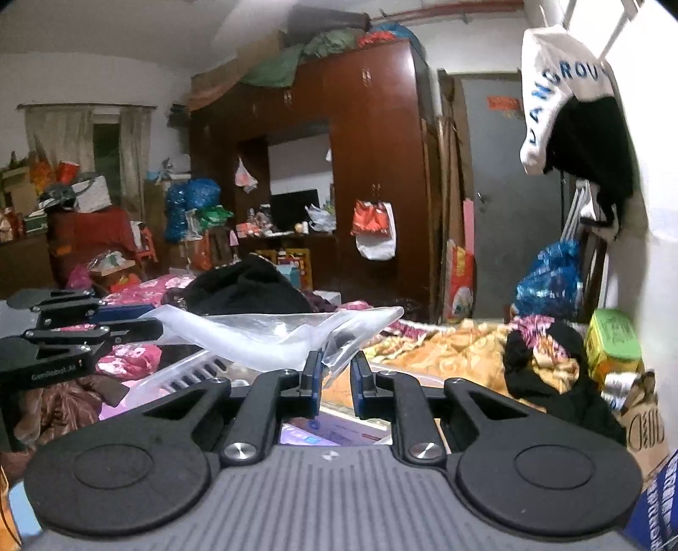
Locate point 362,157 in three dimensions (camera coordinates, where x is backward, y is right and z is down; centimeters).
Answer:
(-233.0, 19.1, -99.2)

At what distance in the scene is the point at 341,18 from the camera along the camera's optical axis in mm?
2105

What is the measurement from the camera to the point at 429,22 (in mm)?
2095

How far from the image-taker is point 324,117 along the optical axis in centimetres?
237.3

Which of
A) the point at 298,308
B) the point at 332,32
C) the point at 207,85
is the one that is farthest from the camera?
the point at 207,85

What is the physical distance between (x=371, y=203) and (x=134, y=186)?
268.4 centimetres

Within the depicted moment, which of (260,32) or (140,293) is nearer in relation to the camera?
(140,293)

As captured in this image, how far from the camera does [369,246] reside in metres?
2.44

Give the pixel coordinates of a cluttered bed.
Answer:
[445,352]

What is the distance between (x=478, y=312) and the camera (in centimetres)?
244.7

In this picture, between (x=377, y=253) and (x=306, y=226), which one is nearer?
(x=377, y=253)

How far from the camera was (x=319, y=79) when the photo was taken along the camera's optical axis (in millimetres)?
2277

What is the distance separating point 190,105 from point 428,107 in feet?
8.86

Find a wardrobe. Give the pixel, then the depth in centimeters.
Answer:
(373,178), 234.3 centimeters

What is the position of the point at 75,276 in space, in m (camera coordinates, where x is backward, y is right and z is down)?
(-2.090, -2.322, -0.073)

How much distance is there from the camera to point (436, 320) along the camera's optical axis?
2.46 metres

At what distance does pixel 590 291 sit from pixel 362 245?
5.608 feet

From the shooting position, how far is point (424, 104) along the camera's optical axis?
2.13 metres

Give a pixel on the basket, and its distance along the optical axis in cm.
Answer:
[187,373], 30.8 cm

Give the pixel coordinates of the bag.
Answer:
[271,335]

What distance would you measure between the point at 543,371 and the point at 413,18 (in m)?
2.99
